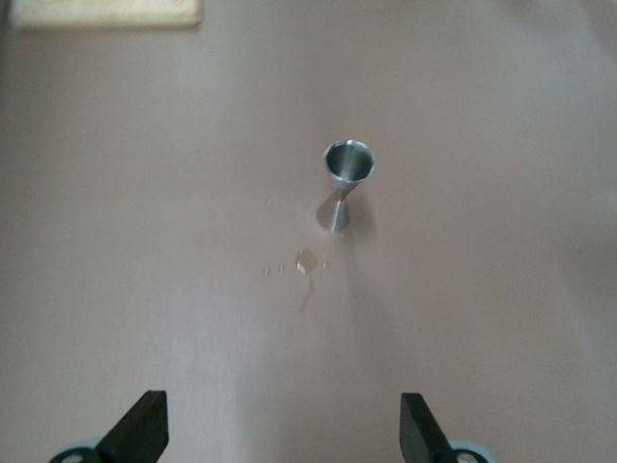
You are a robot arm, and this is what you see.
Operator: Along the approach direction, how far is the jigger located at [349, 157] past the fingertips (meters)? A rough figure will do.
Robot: 0.24 meters
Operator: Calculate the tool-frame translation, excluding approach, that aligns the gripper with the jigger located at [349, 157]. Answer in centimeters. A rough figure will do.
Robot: right: 5 centimeters and up: 13 centimeters
